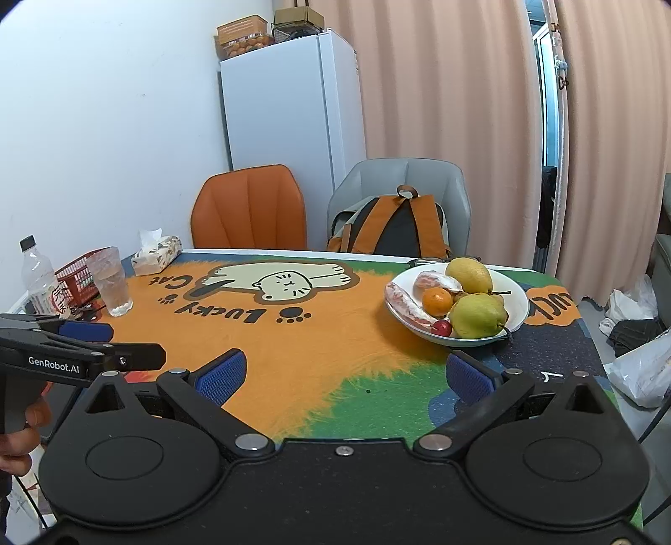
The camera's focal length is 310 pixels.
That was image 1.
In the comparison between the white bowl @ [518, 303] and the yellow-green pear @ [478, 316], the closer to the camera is the yellow-green pear.
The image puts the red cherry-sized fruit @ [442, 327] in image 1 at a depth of 37 centimeters.
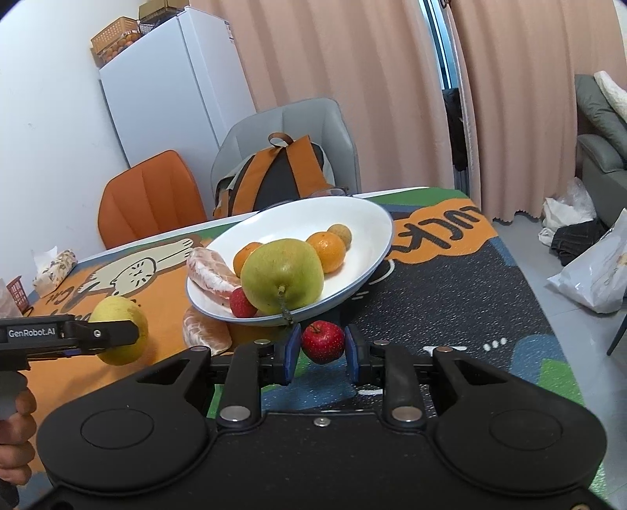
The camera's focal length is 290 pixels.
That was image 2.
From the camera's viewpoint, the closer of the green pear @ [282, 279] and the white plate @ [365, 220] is the green pear.
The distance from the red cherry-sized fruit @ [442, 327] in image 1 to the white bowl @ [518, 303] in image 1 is 13 centimeters.
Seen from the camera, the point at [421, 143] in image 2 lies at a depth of 135 centimeters.
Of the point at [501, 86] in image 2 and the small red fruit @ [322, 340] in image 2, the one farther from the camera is the point at [501, 86] in image 2.
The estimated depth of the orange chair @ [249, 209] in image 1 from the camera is 124 centimeters.
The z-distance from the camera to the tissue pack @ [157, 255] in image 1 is 67 centimeters.
